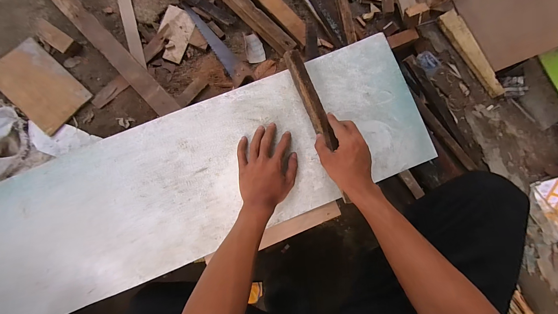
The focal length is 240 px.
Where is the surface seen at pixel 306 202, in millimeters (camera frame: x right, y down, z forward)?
(54, 91, 483)

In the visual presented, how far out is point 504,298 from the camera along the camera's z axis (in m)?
0.409

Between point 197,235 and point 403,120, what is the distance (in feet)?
1.540

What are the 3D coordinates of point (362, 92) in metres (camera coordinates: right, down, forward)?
(0.175, -0.134, 0.507)

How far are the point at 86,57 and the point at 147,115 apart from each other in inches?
10.95

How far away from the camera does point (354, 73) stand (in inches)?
19.97

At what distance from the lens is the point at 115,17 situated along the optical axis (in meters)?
0.796

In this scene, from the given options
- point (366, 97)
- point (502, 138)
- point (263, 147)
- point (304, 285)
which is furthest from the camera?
point (502, 138)

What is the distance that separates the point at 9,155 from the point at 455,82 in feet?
4.664

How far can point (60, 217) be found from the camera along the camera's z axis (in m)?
0.467

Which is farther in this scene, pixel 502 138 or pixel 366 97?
pixel 502 138

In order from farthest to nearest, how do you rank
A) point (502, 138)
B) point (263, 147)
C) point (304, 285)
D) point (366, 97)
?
point (502, 138) > point (304, 285) > point (366, 97) > point (263, 147)

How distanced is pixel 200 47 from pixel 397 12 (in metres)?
0.653

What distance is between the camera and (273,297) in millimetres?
684

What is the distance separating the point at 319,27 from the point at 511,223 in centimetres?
72.0

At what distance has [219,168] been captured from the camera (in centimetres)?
47.8

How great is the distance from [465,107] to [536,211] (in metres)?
0.398

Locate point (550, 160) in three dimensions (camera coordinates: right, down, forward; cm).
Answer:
(89.2, 1.0, 79.8)

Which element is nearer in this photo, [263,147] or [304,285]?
[263,147]

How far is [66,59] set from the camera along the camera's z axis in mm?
767

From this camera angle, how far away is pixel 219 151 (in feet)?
1.574

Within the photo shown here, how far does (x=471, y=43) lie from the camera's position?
79.8cm
